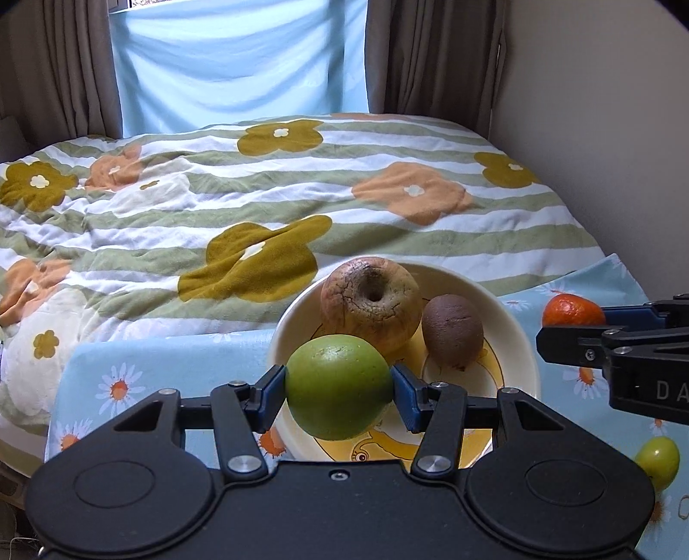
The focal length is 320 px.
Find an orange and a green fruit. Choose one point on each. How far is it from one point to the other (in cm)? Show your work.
Orange: pixel (565, 308), depth ~ 13.3 cm
Green fruit: pixel (338, 384), depth ~ 12.5 cm
Difference across the image ~ 11.8 cm
Depth difference = 13.3 - 12.5 = 0.8 cm
Total distance = sqrt(difference across the image**2 + depth difference**2) = sqrt(11.8**2 + 0.8**2) = 11.8 cm
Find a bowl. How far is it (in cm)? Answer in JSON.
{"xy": [506, 362], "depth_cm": 23.1}
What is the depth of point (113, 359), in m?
0.24
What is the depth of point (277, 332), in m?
0.22
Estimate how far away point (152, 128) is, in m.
1.14
